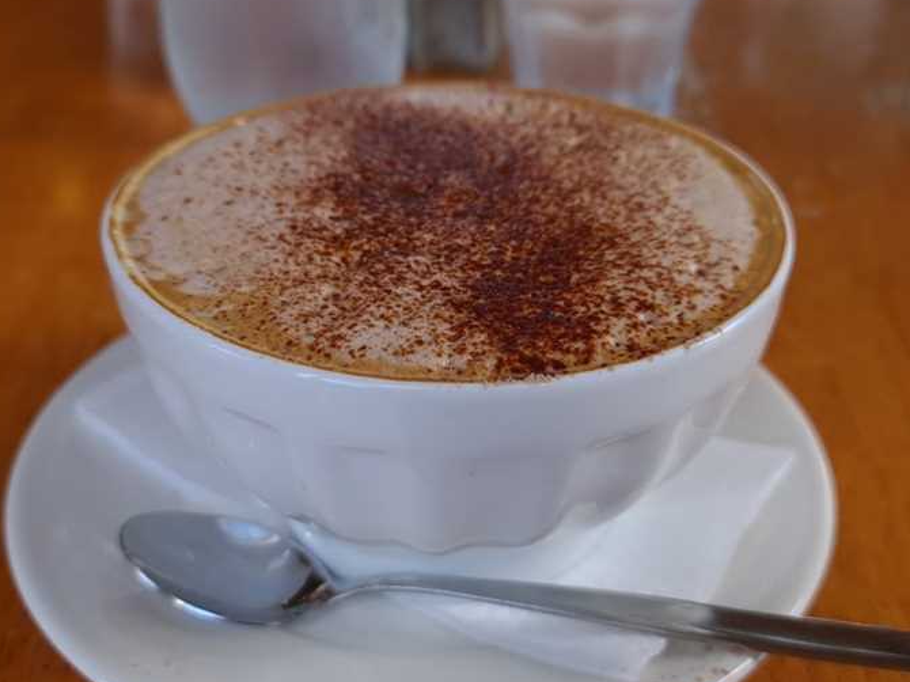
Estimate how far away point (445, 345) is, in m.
0.153
